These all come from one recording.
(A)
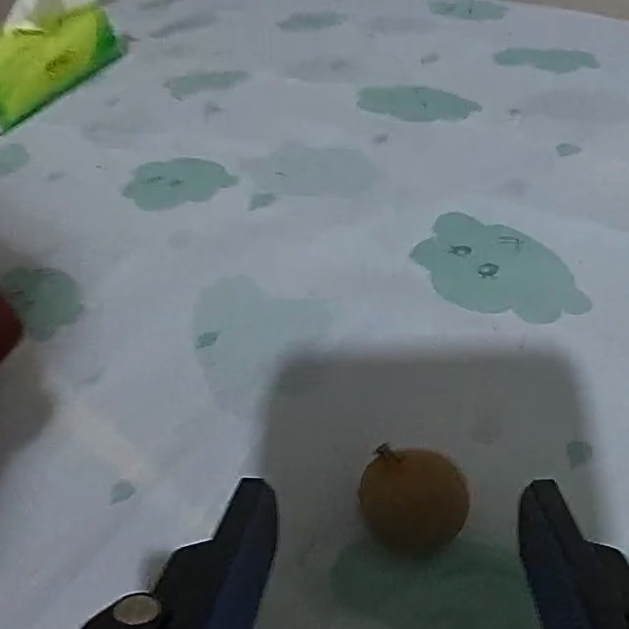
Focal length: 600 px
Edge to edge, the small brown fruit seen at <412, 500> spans 2.5cm.
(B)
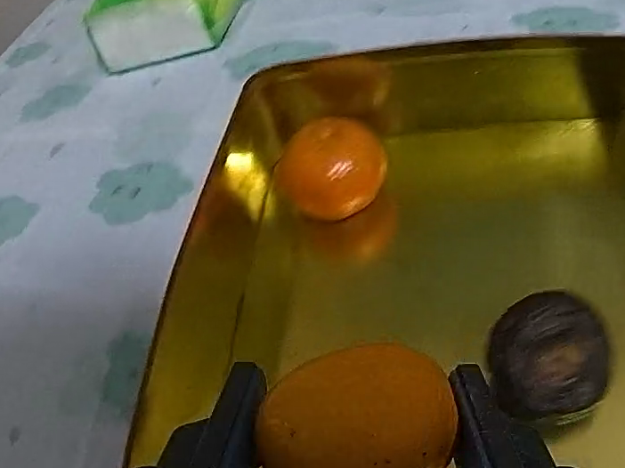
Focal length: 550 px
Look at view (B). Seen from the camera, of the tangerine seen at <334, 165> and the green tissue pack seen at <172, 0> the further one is the green tissue pack.
